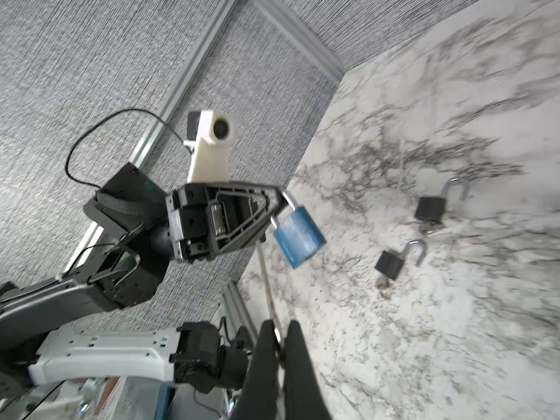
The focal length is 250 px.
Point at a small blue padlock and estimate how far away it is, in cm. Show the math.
Location: (299, 236)
Edges: (275, 238), (309, 215)
Size in pixels = sqrt((309 - 275)^2 + (238 - 215)^2) = 41 px
Physical size ≈ 3.4 cm
Depth = focal length * physical size / size in pixels = 250 * 3.4 / 41 = 20.7 cm
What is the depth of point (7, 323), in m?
0.307
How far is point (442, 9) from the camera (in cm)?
51.0
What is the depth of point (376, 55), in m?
0.668
